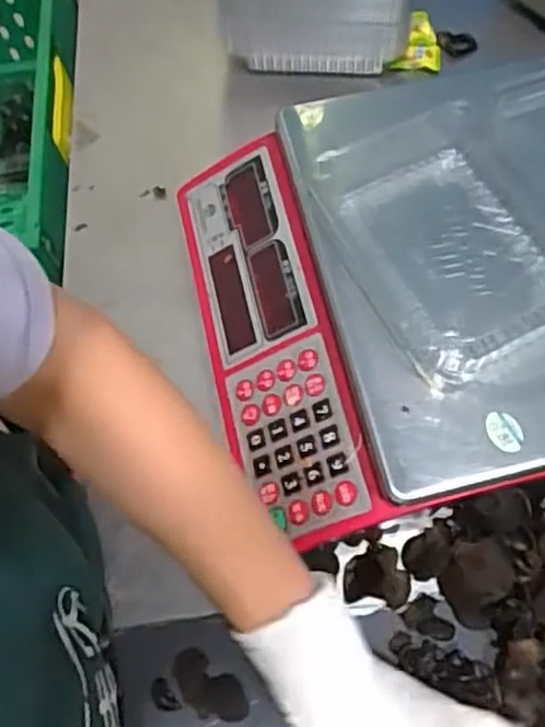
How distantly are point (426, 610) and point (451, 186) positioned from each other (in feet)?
0.92

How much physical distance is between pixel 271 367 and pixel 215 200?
151 mm

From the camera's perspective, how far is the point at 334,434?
0.45 meters

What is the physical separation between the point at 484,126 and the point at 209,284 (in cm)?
22.6

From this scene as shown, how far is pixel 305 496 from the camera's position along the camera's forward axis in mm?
453

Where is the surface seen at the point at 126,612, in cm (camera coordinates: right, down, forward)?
(-9.1, 15.8, 48.7)

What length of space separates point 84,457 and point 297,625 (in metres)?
0.14

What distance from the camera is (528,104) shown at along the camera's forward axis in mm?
492

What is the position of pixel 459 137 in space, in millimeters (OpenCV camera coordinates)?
(132, -159, 488)

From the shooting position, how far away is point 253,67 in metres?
0.68

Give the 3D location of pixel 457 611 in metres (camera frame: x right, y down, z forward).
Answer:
(0.119, 0.154, 0.461)

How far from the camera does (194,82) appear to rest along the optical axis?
2.308 feet

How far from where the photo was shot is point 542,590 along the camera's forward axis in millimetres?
457

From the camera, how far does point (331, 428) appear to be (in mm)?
456

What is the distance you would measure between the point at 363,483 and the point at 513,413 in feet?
0.32

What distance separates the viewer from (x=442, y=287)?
0.45 meters

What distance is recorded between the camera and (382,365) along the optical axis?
42.9cm
